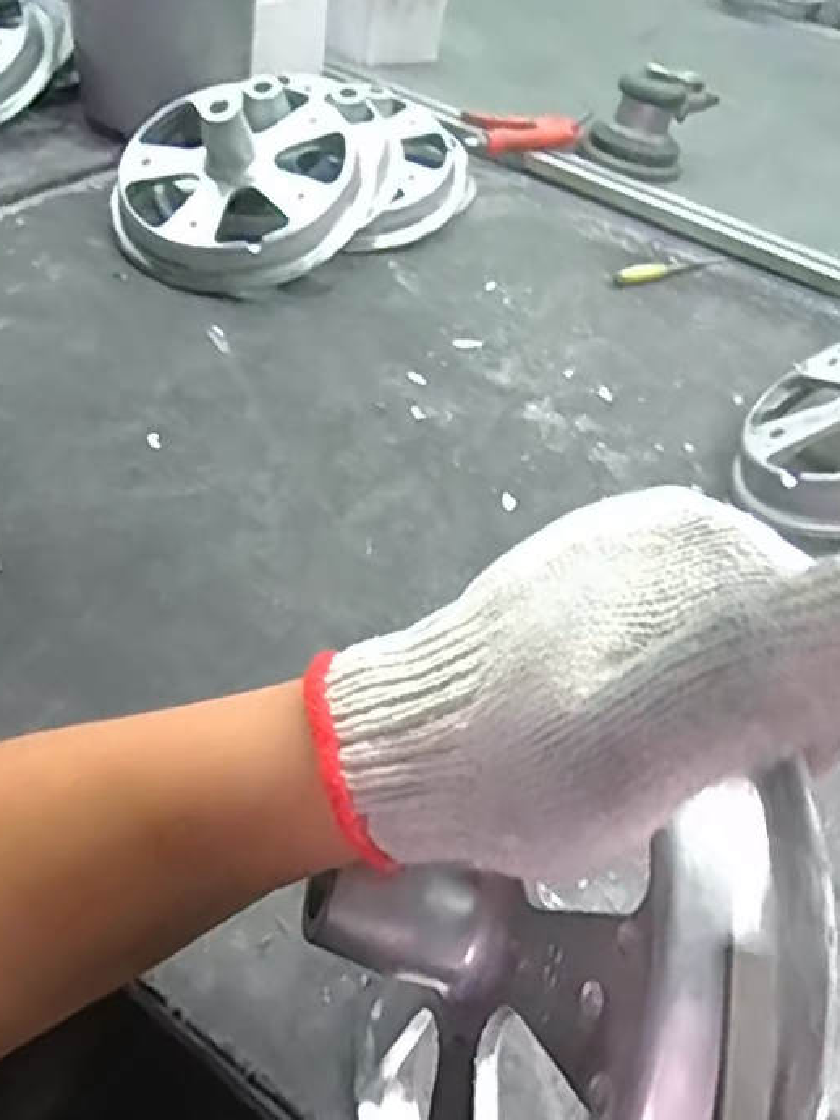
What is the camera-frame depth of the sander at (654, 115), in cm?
97.9
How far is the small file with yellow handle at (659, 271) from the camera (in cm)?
83.0
